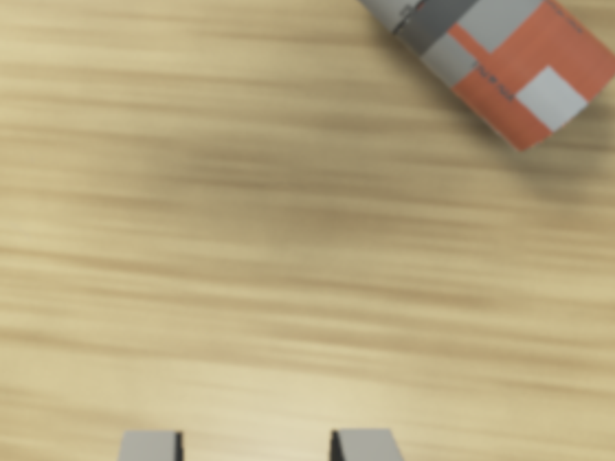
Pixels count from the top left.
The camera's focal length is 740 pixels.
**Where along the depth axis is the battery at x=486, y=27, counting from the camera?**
In camera coordinates, the battery at x=486, y=27 has a depth of 19.0cm.

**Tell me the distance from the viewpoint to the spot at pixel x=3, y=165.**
The picture puts the spot at pixel x=3, y=165 at a depth of 21.9cm.

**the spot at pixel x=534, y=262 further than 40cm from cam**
No

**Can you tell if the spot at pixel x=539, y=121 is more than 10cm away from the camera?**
Yes

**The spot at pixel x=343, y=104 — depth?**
The camera's distance to the spot at pixel x=343, y=104 comes out to 22.2cm.

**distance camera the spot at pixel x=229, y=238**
From where the picture was taken, the spot at pixel x=229, y=238 is about 22.3cm away.

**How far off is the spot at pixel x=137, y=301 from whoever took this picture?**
The spot at pixel x=137, y=301 sits 22.3cm from the camera.

